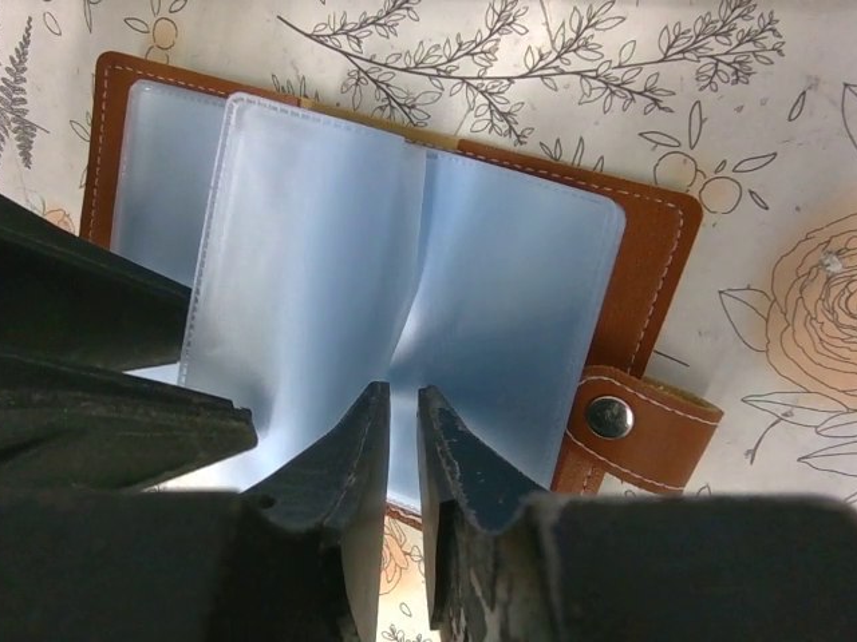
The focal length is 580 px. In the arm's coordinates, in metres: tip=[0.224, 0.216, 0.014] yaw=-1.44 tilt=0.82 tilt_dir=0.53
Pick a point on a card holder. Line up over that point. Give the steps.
Card holder: at (394, 268)
Going straight down, the gripper lands at: (402, 398)
Gap right in the image ≈ 0.001 m
Gap up in the image ≈ 0.034 m
Image right, in the arm's axes = (cos(yaw), sin(yaw)) = (cos(-1.44), sin(-1.44)) = (0.130, -0.991)
Image up, in the arm's axes = (-sin(yaw), cos(yaw)) = (0.991, 0.130)
Move = gap right × image right + gap up × image up = 0.001 × (0.130, -0.991) + 0.034 × (0.991, 0.130) = (0.034, 0.003) m
New position = tip + move = (0.224, 0.216) + (0.034, 0.003) = (0.258, 0.219) m
Length of the move = √(0.034² + 0.003²) = 0.034 m
Lined up before moving (within 0.02 m)? 0.034 ≥ 0.02, so no
